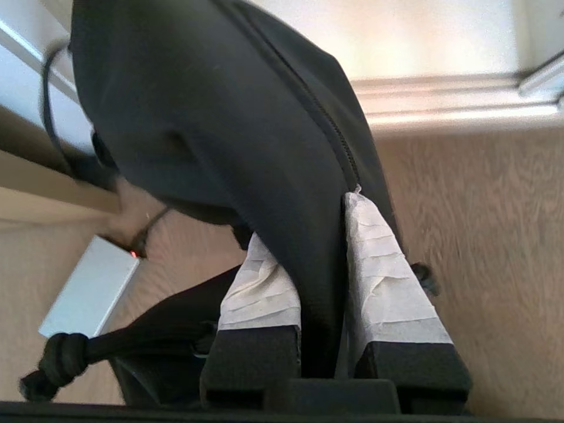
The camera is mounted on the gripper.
> Has the grey power brick @ (x=90, y=287) got more than 50 centimetres of space between it and the camera? Write 1 for yes and 0 for no.
1
> At what distance from the camera does pixel (x=51, y=231) appear? Tell me briefly.
The z-distance from the camera to pixel (x=51, y=231) is 81.0 centimetres.
> Now find how far pixel (x=93, y=191) is from the grey power brick @ (x=90, y=287). Answer in a sentence.
The distance from the grey power brick @ (x=90, y=287) to pixel (x=93, y=191) is 20.7 centimetres.
> Tell me the distance from the camera to pixel (x=21, y=350). Answer in a sentence.
In this image, the depth of pixel (x=21, y=350) is roughly 78.2 centimetres.
> What depth does the camera see pixel (x=469, y=184) at? Answer in a sentence.
From where the picture was taken, pixel (x=469, y=184) is about 88.7 centimetres away.
> Pixel (x=495, y=216) — depth? Tell me briefly.
The range from the camera to pixel (x=495, y=216) is 88.3 centimetres.
> In the actual world, pixel (x=344, y=39) is how far from pixel (x=469, y=184)? Tell me briefly.
The 3D distance between pixel (x=344, y=39) and pixel (x=469, y=184) comes to 43.7 centimetres.
> How much distance separates the camera from pixel (x=344, y=39)? Tell me briefly.
The distance between the lens and pixel (x=344, y=39) is 82.0 centimetres.
